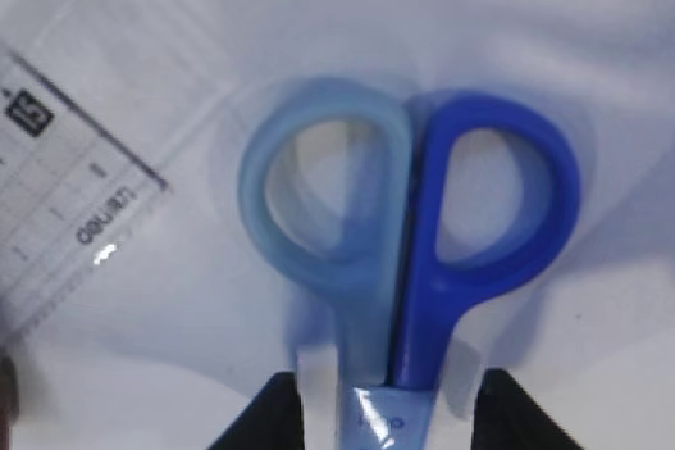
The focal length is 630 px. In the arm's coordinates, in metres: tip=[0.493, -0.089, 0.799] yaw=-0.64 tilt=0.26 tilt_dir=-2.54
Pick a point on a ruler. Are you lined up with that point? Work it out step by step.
Ruler: at (54, 180)
Spot straight below the gripper: (384, 390)
Error right in the picture ≈ -0.045 m
Error up in the picture ≈ 0.049 m
Picture right, in the arm's axes = (cos(yaw), sin(yaw)) = (cos(-0.64), sin(-0.64)) = (0.802, -0.597)
Picture up, in the arm's axes = (-sin(yaw), cos(yaw)) = (0.597, 0.802)
Move = error right · picture right + error up · picture up = -0.045 · (0.802, -0.597) + 0.049 · (0.597, 0.802) = (-0.007, 0.066) m
Goal = tip + move = (0.493, -0.089) + (-0.007, 0.066) = (0.486, -0.023) m
Distance to move = √((-0.007)² + 0.066²) = 0.066 m
Lined up (within 0.02 m)? 0.066 ≥ 0.02, so no
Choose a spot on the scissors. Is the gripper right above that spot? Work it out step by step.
Scissors: at (396, 332)
Spot straight below the gripper: (384, 390)
Error right in the picture ≈ 0.003 m
Error up in the picture ≈ 0.015 m
Picture right, in the arm's axes = (cos(yaw), sin(yaw)) = (cos(-0.64), sin(-0.64)) = (0.802, -0.597)
Picture up, in the arm's axes = (-sin(yaw), cos(yaw)) = (0.597, 0.802)
Move = error right · picture right + error up · picture up = 0.003 · (0.802, -0.597) + 0.015 · (0.597, 0.802) = (0.011, 0.010) m
Goal = tip + move = (0.493, -0.089) + (0.011, 0.010) = (0.504, -0.079) m
Distance to move = √(0.011² + 0.010²) = 0.015 m
Lined up (within 0.02 m)? 0.015 < 0.02, so yes
